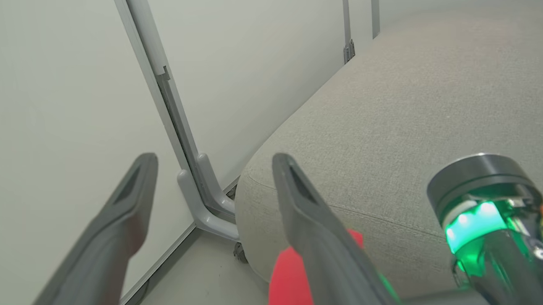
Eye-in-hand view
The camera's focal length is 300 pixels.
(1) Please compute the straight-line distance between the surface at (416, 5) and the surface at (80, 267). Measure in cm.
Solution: 157
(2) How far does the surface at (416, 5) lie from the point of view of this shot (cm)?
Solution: 133
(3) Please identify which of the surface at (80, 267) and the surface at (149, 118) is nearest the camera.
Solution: surface at (80, 267)
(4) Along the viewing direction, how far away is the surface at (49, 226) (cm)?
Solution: 51
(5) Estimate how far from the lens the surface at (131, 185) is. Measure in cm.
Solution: 9
